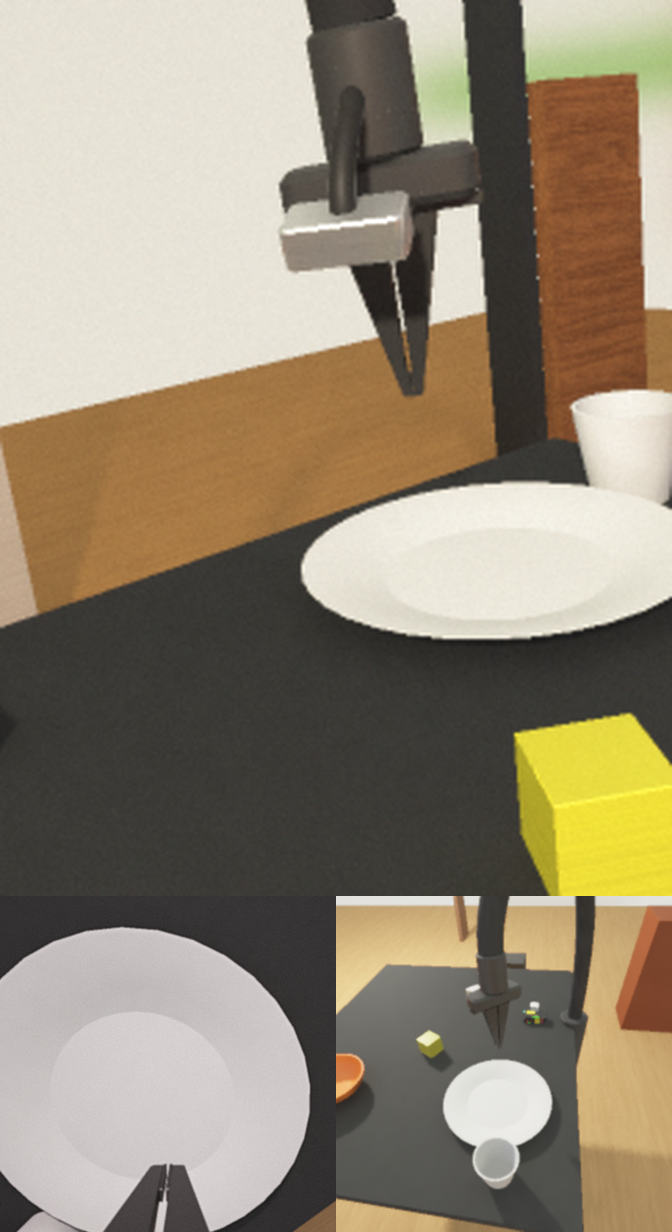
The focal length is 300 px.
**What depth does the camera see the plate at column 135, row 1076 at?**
around 24.7 cm

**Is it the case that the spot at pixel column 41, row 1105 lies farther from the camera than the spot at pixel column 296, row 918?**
yes

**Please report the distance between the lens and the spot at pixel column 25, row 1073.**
around 25.2 cm

